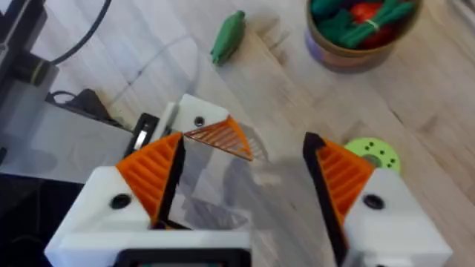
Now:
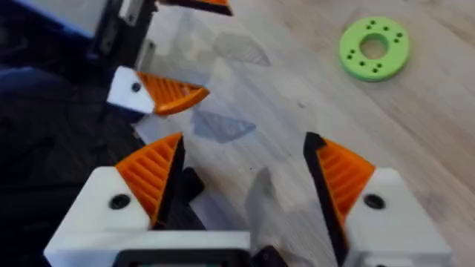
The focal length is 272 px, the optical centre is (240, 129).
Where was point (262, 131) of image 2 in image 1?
[256, 227]
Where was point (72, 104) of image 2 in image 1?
hidden
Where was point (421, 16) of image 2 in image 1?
[414, 142]
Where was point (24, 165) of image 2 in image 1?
out of view
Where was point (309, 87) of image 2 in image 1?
[305, 191]
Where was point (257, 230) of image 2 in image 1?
out of view
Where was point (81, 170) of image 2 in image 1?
hidden
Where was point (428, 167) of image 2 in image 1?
out of view
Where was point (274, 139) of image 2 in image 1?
[268, 237]
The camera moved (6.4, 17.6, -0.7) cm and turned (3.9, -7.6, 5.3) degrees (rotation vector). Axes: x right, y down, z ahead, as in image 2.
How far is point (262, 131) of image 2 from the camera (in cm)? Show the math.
Match in image 1: (256, 227)
Lens distortion: small
Corrected for the turn = (256, 227) rotated by (-3.9, 7.6, -5.3) degrees = (304, 247)
Disparity in y = 247 - 131 = 116 px
Pixels from centre = 247 - 129 = 118 px
Depth = (focal length * move down - pixels from centre * move ahead) / disparity = (272 * 17.6 - 118 * (-0.7)) / 116 = (4787.2 - (-82.6)) / 116 = 4869.8 / 116 = 42.0 cm
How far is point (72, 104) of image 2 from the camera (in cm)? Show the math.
Match in image 1: hidden, so can't triangulate
Estimated depth ~ 159.1 cm
